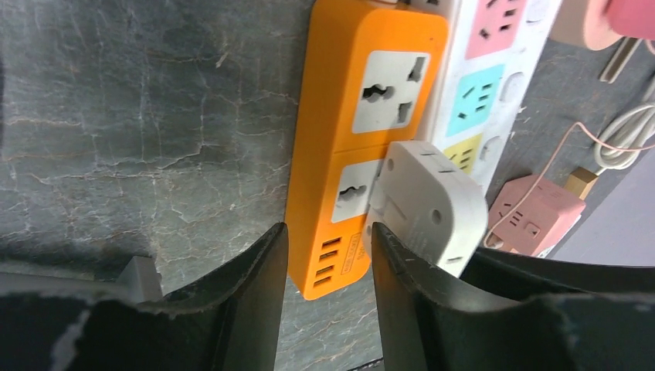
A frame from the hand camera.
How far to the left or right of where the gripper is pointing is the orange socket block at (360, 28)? Right: 1.2 centimeters
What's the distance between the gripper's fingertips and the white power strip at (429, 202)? 4.6 centimeters
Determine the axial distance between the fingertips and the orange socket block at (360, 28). 3.4 centimeters
